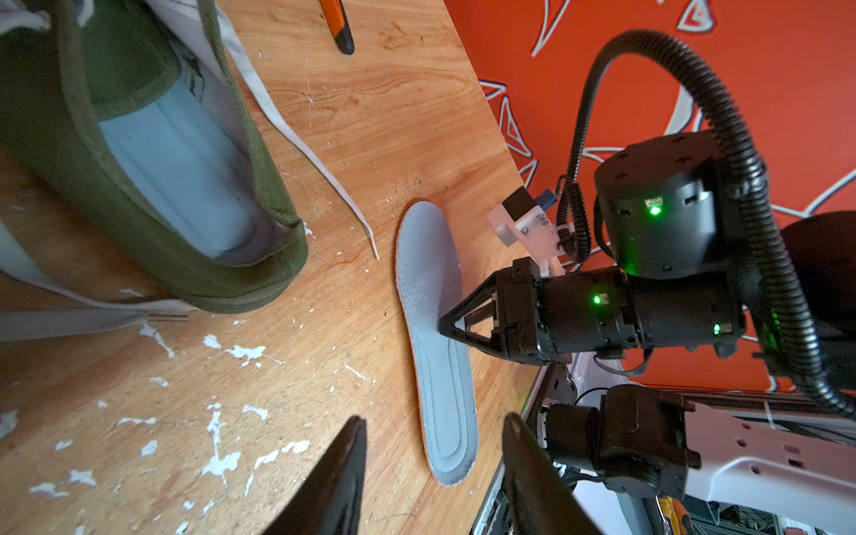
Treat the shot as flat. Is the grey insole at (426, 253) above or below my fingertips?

above

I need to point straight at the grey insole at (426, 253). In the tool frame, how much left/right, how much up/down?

0.007 metres left, 0.045 metres down

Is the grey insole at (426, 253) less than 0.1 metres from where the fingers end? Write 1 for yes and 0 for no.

0

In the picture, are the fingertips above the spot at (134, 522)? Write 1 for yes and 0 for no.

1

